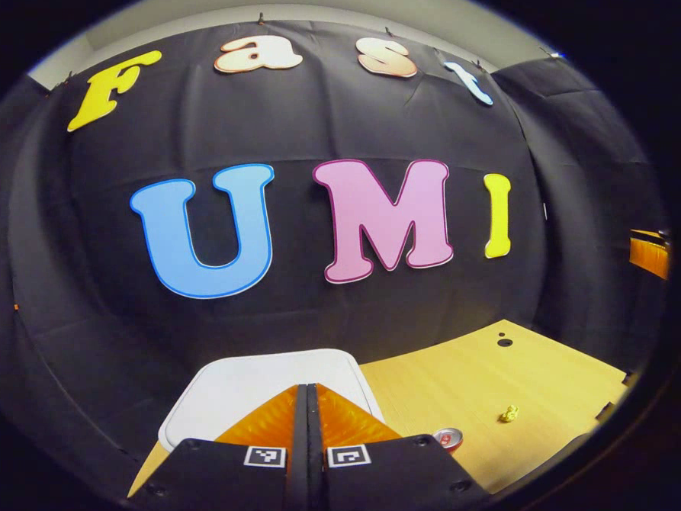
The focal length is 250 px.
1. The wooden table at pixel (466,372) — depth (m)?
0.536 m
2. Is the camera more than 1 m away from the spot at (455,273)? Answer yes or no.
no
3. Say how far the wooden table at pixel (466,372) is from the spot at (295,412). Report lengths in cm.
63.7 cm
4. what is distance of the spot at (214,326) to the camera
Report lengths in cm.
50.8 cm
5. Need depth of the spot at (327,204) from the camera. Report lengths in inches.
20.3 in
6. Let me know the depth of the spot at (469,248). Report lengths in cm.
64.8 cm
